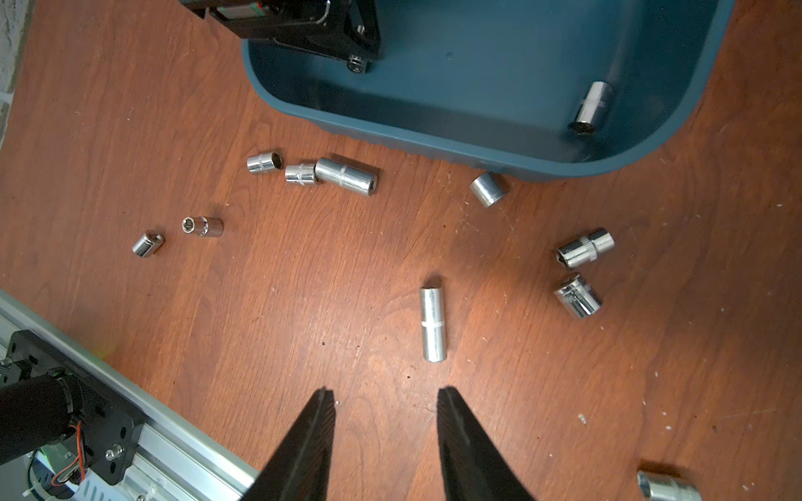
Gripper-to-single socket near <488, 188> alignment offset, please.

2.5 inches to the right and 1.5 inches up

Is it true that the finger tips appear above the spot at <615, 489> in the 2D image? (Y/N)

Y

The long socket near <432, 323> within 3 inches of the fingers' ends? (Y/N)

N

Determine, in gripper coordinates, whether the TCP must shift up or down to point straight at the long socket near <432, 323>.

down

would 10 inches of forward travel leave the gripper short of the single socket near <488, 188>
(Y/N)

N

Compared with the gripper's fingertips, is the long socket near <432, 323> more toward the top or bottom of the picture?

top

